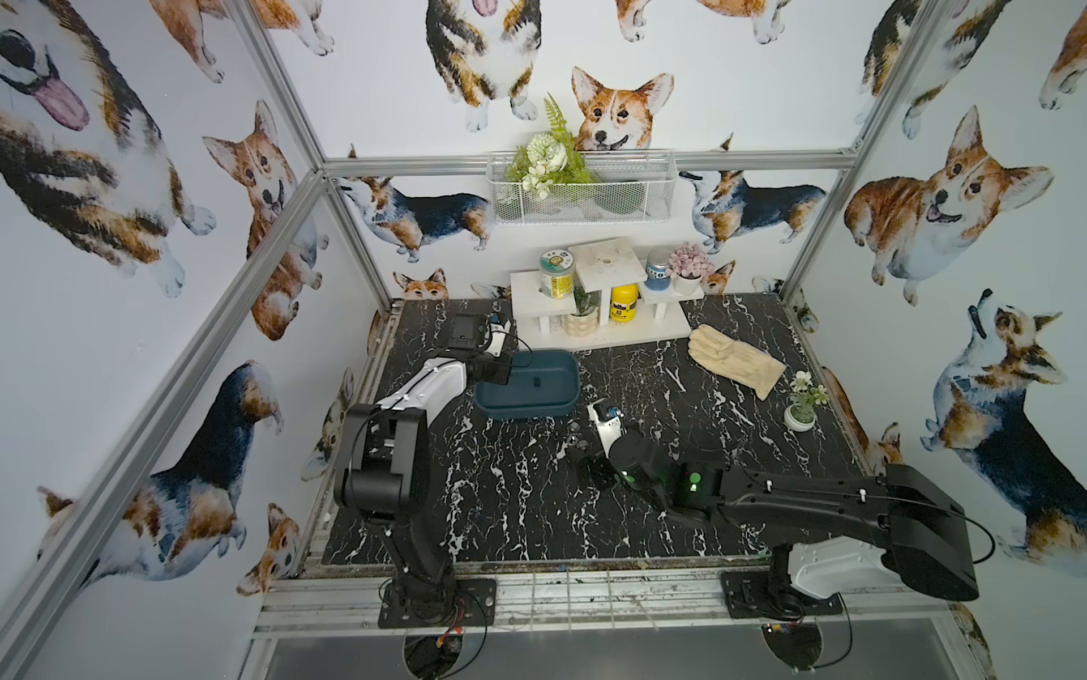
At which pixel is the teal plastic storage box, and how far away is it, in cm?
(547, 384), 105.4 cm
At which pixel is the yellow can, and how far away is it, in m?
(625, 298), 1.095 m
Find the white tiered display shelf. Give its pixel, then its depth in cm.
(611, 300), 109.8 cm
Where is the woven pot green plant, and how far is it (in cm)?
(583, 322), 108.1 cm
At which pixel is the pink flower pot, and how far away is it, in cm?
(687, 267), 94.6 cm
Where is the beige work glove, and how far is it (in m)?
(748, 366), 1.084 m
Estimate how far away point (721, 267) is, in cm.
121.2
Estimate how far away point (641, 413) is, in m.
1.002
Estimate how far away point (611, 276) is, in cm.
97.4
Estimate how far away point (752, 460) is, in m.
0.926
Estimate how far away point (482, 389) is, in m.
1.038
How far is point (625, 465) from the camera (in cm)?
57.6
